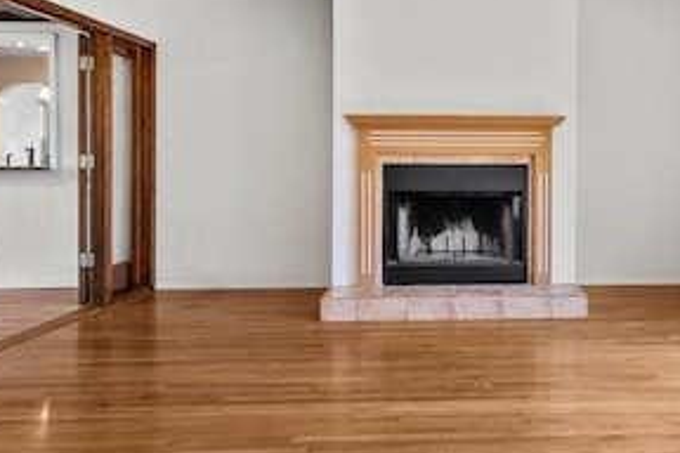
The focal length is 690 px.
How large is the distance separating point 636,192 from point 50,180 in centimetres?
508

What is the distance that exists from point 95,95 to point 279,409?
3.31 metres

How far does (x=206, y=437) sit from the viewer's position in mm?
2901

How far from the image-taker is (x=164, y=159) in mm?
6210

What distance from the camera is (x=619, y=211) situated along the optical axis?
5649 millimetres

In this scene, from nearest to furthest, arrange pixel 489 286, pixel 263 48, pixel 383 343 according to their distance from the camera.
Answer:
pixel 383 343, pixel 489 286, pixel 263 48

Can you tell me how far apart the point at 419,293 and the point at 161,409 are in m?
2.07

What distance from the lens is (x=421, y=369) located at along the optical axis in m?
3.60

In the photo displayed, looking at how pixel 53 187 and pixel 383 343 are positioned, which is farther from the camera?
pixel 53 187

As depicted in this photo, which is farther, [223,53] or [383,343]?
[223,53]

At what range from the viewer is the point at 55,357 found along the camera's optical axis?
14.1 feet

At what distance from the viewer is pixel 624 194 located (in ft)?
18.5

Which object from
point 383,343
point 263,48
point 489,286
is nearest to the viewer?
point 383,343

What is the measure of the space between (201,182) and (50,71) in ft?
5.43

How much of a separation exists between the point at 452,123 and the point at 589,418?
2685 mm

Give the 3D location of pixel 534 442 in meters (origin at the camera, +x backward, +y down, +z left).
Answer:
(-2.56, 0.82, -0.75)

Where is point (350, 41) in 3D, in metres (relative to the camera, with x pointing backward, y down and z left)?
(-5.10, -1.38, -0.11)

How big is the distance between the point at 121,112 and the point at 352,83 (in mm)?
1979

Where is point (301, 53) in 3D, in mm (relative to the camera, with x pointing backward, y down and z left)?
(-5991, -1490, 289)

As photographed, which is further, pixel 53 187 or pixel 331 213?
pixel 53 187

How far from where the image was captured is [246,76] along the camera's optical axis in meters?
6.08

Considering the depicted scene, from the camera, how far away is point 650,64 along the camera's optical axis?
5.50m

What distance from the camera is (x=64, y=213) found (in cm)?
660
